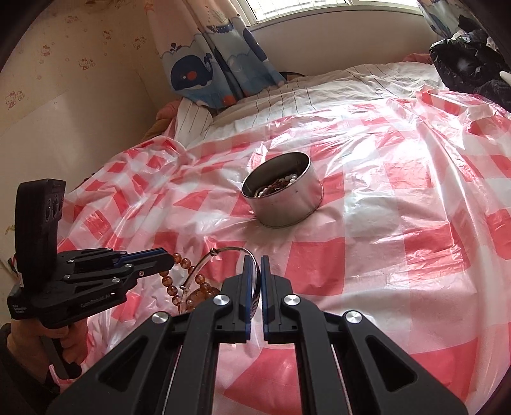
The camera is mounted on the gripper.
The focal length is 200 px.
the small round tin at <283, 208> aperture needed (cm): 9
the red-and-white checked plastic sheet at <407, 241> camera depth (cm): 13
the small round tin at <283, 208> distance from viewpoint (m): 0.21
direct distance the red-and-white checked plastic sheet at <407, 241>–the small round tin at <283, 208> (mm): 135
